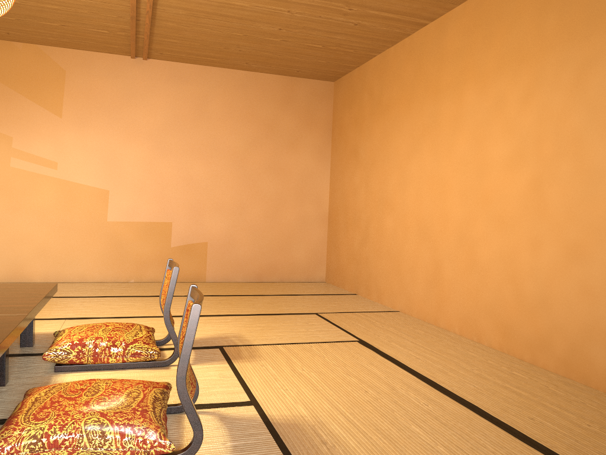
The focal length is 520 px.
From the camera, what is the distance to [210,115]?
6083 millimetres

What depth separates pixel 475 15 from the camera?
3.83m

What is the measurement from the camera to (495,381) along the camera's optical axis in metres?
2.82

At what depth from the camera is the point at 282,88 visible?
6326mm

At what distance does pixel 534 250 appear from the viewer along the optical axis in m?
3.21

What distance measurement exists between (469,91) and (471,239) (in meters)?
1.10

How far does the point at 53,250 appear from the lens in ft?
18.5

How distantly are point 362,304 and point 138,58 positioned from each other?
3.63 meters

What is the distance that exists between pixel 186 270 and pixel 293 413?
4.08 metres

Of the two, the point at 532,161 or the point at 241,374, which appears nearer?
the point at 241,374

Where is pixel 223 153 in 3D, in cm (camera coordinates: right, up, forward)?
(-93, 99, 616)

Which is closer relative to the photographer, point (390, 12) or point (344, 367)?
point (344, 367)

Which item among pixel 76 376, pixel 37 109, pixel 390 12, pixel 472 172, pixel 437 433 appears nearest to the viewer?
pixel 437 433

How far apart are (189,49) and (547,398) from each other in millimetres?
4615

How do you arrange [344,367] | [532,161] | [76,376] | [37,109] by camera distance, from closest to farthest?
1. [76,376]
2. [344,367]
3. [532,161]
4. [37,109]

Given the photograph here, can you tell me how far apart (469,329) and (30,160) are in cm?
467

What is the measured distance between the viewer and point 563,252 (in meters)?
3.00

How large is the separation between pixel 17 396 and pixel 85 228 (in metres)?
3.68

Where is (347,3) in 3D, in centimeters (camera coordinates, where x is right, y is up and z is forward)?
(35, 182, 409)

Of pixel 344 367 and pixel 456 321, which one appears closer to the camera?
pixel 344 367

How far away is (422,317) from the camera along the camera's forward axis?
4.42 metres

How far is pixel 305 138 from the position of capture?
6455 millimetres

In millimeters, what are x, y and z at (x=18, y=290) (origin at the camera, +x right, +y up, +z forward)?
(-1620, -296, 2989)
